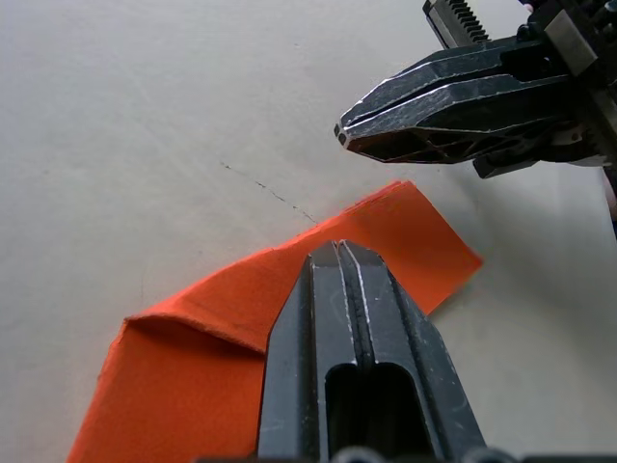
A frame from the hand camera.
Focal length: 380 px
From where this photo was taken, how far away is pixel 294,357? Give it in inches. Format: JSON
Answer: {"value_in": 2.5}
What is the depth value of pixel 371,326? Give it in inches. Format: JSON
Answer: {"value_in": 2.5}
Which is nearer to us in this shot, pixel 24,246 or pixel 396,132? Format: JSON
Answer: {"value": "pixel 24,246"}
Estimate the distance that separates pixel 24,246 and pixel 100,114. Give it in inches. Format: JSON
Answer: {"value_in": 1.7}
